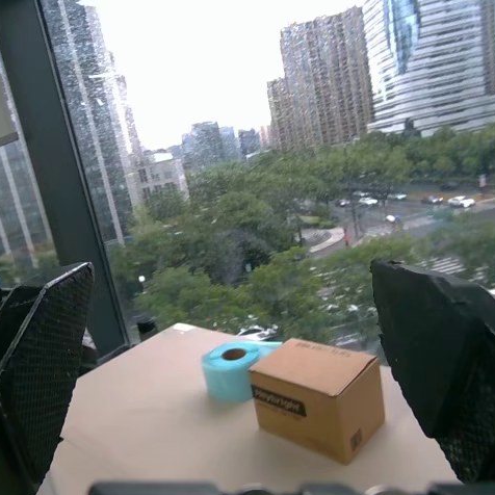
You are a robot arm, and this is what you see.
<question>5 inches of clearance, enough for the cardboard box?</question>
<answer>no</answer>
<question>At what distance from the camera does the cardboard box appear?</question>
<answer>16.6 inches</answer>
